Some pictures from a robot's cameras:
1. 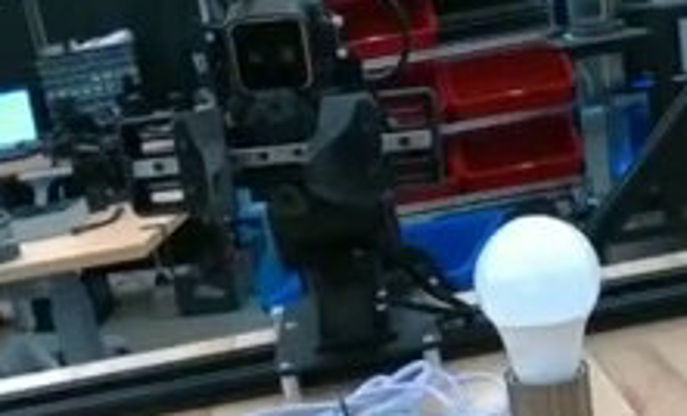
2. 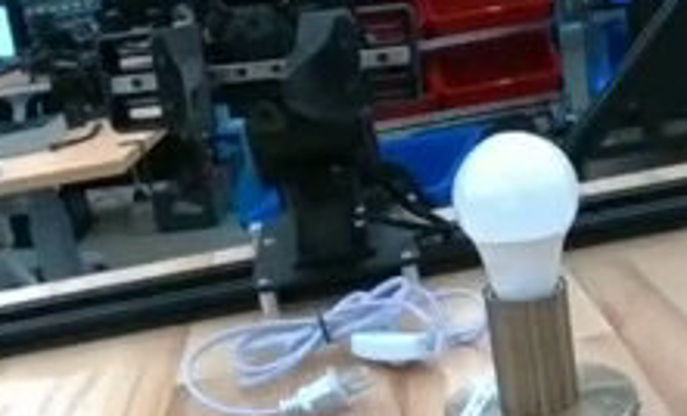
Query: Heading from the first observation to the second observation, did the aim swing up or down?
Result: down
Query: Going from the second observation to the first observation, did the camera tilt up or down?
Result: up
